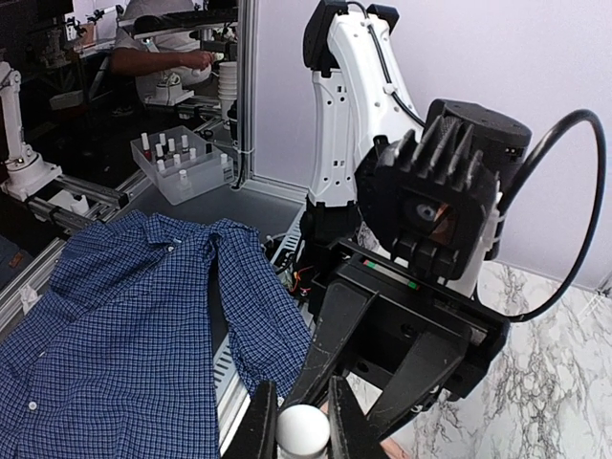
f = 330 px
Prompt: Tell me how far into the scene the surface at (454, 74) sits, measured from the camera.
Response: Approx. 52.2 cm.

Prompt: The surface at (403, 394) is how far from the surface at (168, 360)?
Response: Approx. 40.0 cm.

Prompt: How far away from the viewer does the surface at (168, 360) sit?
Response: Approx. 41.7 cm.

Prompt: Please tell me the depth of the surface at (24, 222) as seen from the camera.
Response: Approx. 65.3 cm.

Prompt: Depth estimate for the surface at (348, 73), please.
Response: Approx. 31.3 cm.

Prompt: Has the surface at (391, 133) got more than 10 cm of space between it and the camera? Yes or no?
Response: Yes.

